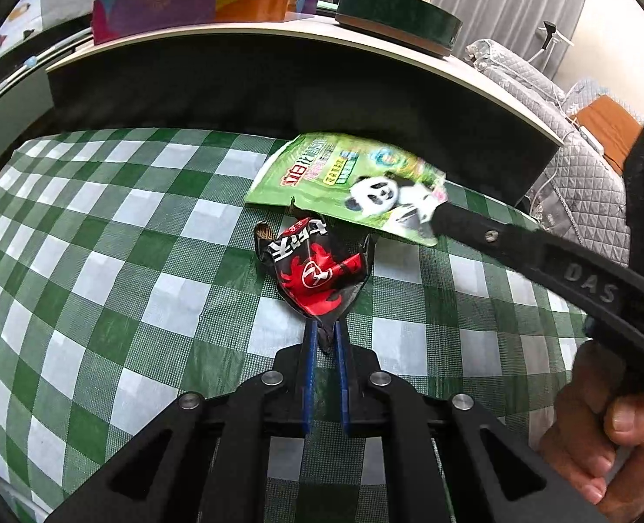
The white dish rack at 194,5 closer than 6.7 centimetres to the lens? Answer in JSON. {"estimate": null}
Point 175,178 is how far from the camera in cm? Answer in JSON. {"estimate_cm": 17}
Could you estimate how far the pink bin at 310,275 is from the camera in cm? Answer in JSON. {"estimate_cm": null}
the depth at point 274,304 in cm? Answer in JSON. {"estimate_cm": 13}
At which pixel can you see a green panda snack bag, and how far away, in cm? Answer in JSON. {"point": [352, 184], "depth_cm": 15}
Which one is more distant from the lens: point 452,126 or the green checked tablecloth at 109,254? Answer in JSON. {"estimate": "point 452,126"}
